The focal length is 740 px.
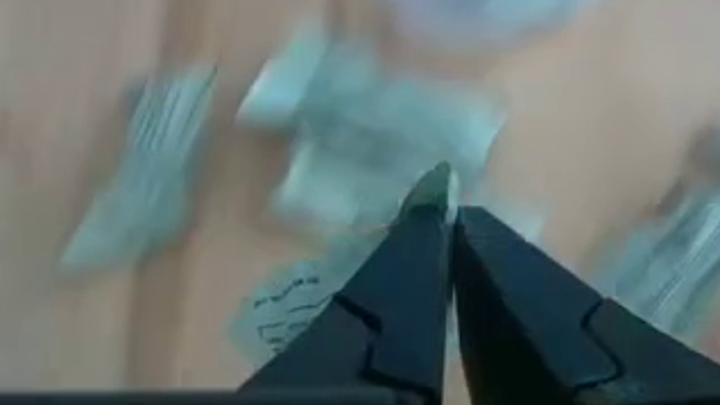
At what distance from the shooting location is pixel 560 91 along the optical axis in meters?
0.185

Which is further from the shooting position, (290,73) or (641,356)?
(290,73)

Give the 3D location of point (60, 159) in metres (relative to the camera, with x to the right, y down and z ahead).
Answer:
(-0.068, -0.010, 0.171)

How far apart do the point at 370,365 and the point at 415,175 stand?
0.104 meters

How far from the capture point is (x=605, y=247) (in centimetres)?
17.0

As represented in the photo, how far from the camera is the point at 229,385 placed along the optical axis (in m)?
0.155

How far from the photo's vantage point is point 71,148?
0.566 feet

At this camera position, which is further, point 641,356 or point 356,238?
point 356,238

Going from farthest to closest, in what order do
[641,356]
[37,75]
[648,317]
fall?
[37,75]
[648,317]
[641,356]

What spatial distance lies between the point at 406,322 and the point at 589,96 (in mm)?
132

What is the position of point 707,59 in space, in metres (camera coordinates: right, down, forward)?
(0.094, -0.038, 0.192)

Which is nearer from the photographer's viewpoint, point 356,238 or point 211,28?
point 356,238

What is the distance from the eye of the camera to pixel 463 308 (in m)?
0.095

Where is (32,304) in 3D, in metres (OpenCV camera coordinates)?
(-0.068, 0.021, 0.159)

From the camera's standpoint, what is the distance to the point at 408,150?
16.7 cm

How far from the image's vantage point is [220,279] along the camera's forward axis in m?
0.163

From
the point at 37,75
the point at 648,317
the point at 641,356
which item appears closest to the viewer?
the point at 641,356

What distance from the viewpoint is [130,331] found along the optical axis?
0.158 m

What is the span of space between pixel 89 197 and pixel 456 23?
97mm

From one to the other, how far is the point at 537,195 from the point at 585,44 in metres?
0.047

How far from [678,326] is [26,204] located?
5.68 inches

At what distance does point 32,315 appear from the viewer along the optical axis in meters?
0.158
